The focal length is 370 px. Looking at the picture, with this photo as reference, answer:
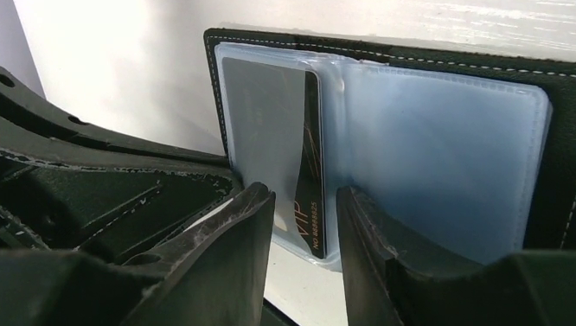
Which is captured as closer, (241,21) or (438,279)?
(438,279)

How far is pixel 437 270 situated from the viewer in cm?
6.4

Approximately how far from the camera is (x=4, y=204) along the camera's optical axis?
14.7cm

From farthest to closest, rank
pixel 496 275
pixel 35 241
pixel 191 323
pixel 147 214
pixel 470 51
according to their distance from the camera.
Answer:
pixel 147 214 > pixel 35 241 > pixel 470 51 > pixel 191 323 > pixel 496 275

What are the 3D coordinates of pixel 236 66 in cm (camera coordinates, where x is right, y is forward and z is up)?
(-2.2, 16.5, 4.3)

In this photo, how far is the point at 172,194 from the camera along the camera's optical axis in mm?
176

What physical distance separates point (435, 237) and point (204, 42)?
0.479 feet

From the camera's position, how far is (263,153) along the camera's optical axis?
0.568 ft

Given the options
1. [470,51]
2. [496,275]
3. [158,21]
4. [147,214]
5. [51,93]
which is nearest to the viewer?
[496,275]

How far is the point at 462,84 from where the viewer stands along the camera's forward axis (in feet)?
0.329

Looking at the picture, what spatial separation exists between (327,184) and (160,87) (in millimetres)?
152

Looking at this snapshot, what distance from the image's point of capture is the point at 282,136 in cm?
15.9

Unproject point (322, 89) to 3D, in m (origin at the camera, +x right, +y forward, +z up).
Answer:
(0.013, 0.134, 0.027)

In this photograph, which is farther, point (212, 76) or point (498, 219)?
point (212, 76)

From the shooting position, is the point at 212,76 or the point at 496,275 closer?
the point at 496,275

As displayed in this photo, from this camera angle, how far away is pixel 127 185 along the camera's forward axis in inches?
6.50

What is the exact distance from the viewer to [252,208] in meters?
0.116

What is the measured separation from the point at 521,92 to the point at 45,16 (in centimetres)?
44.2

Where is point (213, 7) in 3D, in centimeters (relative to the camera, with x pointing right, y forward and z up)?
(-3.6, 17.8, 7.5)

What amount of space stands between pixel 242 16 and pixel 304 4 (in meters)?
0.038

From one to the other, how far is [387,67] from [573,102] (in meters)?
0.051

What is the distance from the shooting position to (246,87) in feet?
0.544

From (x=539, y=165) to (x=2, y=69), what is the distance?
0.733 feet
